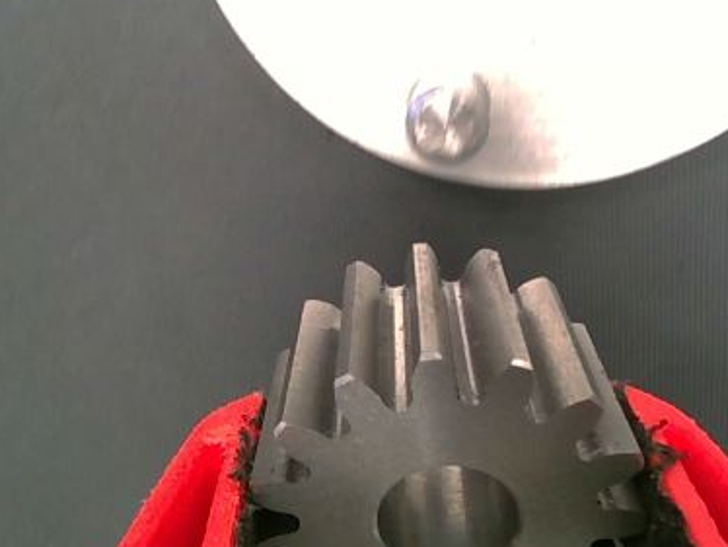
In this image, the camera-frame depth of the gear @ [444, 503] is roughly 9cm.
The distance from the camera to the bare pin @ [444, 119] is 15cm.
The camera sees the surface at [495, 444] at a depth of 8cm.
